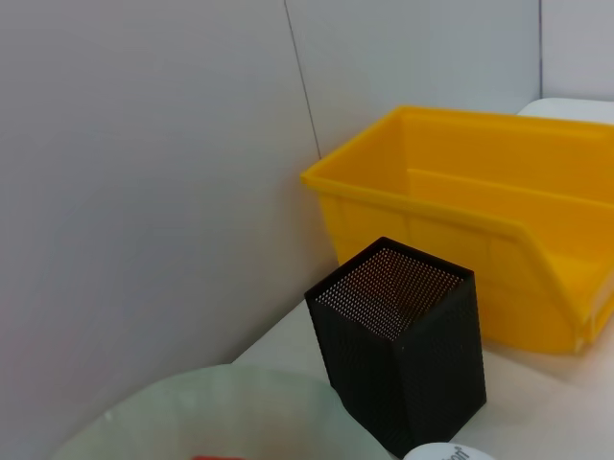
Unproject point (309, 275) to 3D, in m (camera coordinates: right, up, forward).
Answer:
(0.008, -0.040, 0.539)

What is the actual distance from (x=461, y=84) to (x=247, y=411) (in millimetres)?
437

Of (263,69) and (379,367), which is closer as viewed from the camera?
(379,367)

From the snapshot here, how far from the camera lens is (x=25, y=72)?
0.328 metres

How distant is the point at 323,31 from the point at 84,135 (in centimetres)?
22.2

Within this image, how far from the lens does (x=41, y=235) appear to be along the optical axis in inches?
14.00

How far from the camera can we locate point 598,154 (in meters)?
0.428

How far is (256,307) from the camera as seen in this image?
0.499 metres

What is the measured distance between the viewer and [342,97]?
0.516 metres

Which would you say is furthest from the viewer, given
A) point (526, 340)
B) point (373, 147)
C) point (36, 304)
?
point (373, 147)

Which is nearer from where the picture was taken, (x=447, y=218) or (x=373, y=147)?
(x=447, y=218)

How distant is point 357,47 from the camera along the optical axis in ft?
1.688

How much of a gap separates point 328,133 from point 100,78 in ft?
0.702

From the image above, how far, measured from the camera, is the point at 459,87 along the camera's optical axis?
643 mm

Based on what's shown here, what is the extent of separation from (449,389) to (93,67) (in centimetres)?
28.8

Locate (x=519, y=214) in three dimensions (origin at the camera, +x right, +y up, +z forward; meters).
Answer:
(0.184, 0.015, 0.495)

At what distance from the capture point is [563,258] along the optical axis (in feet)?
1.593

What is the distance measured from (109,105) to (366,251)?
0.185 metres

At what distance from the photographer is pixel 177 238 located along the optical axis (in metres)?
0.426

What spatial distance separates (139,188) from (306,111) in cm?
16.4

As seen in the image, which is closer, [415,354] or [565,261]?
[415,354]

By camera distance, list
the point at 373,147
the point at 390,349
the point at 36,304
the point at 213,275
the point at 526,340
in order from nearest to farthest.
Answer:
the point at 390,349
the point at 36,304
the point at 526,340
the point at 213,275
the point at 373,147

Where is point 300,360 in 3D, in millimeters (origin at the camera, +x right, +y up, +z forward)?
(0, -101, 461)
